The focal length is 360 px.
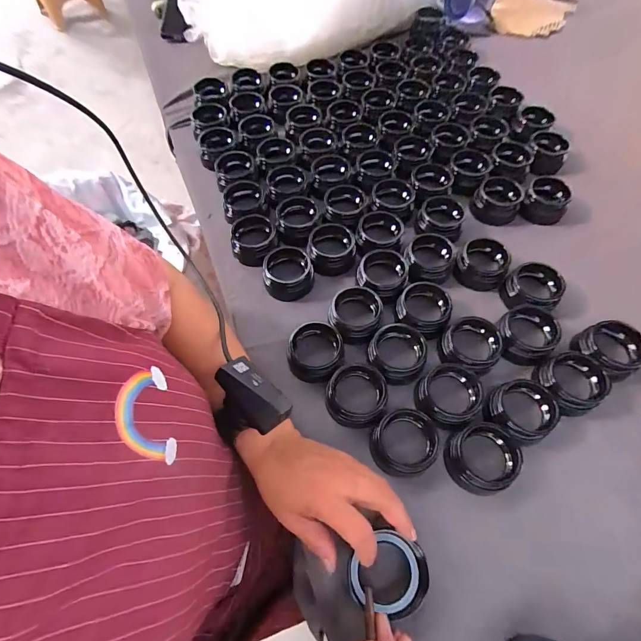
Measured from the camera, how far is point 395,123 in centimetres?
64.5

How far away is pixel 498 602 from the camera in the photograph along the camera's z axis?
30.4cm

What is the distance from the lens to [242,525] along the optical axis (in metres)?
0.308

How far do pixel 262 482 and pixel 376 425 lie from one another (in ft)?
0.441

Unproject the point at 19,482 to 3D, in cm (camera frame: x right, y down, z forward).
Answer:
(-14.2, 7.7, 15.8)

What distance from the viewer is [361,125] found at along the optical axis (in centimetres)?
63.5

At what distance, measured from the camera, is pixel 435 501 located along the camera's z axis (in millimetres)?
343

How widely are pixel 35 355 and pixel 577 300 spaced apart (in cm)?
55.2

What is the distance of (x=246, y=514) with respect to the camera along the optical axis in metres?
0.316

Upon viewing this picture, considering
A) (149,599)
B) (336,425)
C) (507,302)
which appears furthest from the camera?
(507,302)

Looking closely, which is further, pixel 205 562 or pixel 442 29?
pixel 442 29

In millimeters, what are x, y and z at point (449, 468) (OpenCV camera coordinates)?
(133, 155, 358)

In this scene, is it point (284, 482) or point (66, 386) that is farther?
point (284, 482)

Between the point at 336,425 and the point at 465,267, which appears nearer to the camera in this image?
the point at 336,425

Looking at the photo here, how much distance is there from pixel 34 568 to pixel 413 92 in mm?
805

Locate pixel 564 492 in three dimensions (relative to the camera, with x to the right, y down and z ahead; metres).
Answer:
(0.250, 0.178, 0.356)

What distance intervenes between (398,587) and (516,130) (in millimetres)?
691

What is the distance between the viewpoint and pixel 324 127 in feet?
2.104

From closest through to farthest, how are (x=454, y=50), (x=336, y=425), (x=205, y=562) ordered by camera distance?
1. (x=205, y=562)
2. (x=336, y=425)
3. (x=454, y=50)

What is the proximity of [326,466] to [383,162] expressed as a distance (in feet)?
1.568

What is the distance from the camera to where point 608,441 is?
38.0 centimetres

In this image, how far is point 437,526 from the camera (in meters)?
0.334

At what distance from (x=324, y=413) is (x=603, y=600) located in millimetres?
307
